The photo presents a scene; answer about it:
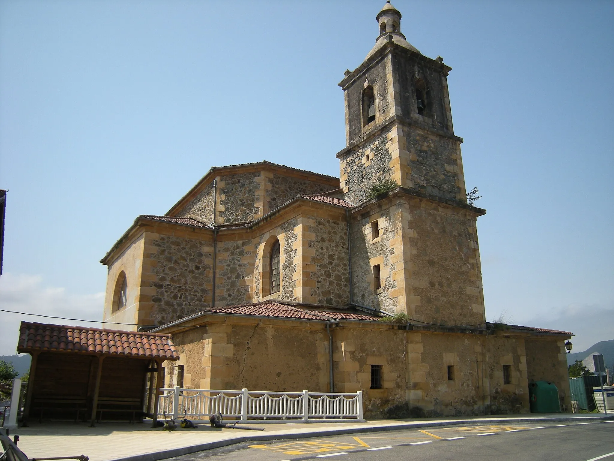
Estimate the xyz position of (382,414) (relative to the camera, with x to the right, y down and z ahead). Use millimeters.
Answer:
(2235, 5474, 14250)

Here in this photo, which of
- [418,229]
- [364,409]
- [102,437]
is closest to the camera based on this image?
[102,437]

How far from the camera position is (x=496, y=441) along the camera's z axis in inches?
371

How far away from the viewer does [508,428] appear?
1206cm

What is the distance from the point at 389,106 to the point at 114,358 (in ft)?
43.1

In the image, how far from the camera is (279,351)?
1409 centimetres

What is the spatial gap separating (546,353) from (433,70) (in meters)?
12.8

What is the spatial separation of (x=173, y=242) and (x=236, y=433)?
10.9m

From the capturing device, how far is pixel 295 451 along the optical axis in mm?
8258

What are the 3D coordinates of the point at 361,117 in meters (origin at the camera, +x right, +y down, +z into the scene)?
(2.28, -4.75, 20.16)

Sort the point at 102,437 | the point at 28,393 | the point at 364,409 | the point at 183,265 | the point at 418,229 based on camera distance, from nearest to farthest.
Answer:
1. the point at 102,437
2. the point at 28,393
3. the point at 364,409
4. the point at 418,229
5. the point at 183,265

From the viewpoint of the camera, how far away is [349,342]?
47.2ft

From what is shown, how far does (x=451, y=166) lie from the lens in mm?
19094

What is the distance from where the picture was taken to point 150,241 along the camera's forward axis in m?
19.1

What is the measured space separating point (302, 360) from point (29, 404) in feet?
23.3

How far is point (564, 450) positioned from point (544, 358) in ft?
41.5

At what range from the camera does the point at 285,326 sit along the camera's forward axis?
14.2 m

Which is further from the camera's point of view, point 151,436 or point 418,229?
point 418,229

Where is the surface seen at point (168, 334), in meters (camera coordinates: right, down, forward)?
(-4.78, 3.58, 16.48)

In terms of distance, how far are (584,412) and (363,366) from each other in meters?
12.5

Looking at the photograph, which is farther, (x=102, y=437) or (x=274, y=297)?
(x=274, y=297)

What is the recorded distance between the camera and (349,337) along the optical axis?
47.4 feet
